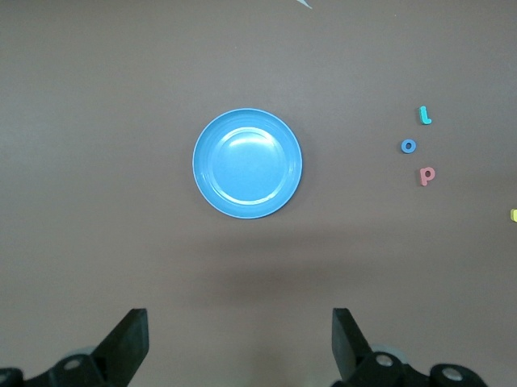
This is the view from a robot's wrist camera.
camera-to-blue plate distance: 58 cm
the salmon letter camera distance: 56 cm
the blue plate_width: 20 cm
